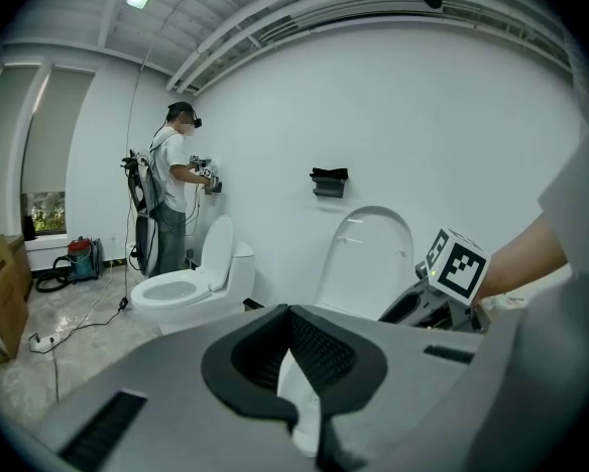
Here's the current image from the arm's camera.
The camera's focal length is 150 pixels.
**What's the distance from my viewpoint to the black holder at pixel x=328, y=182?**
Around 84.0 centimetres.

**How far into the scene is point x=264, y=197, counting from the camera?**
I'd say 111.9 centimetres.

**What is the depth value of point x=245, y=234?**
It's 124.0 centimetres away.

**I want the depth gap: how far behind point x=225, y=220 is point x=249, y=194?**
Around 27.6 centimetres deeper.

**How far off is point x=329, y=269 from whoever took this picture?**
69.8 centimetres, roughly.

